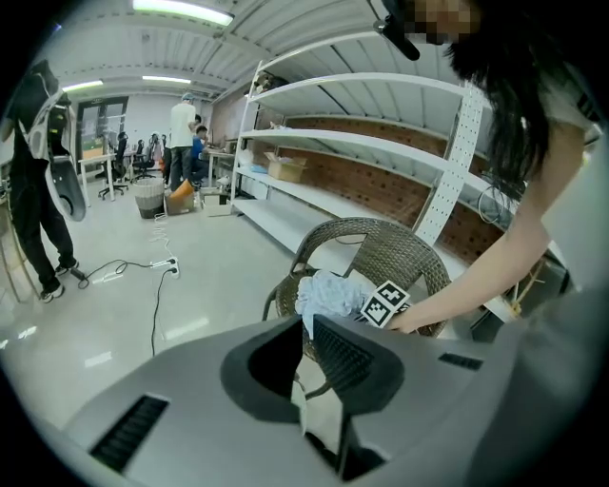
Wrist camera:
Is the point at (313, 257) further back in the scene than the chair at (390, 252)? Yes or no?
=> yes
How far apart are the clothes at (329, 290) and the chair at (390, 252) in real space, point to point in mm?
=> 343
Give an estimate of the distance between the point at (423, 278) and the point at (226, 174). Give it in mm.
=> 3943
